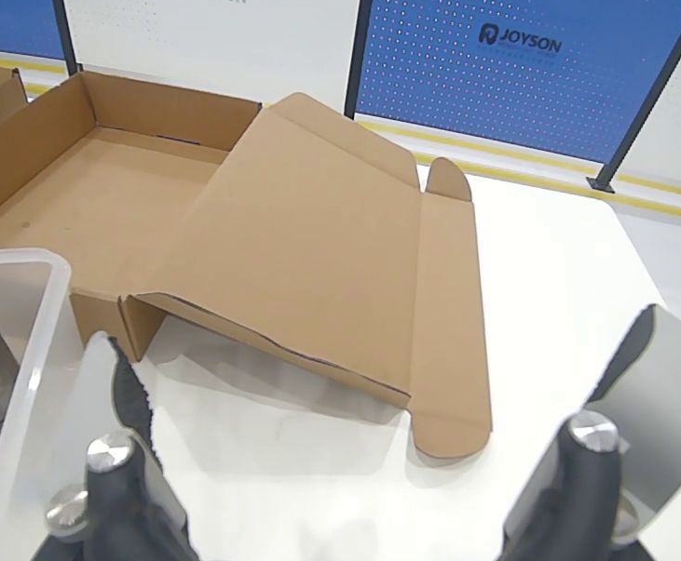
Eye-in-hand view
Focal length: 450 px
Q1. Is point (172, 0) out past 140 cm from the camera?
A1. yes

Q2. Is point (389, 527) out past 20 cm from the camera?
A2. yes

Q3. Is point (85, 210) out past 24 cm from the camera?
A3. yes

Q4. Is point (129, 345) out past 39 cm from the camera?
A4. no

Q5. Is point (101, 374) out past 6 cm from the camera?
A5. yes

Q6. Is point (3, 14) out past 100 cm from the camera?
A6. yes

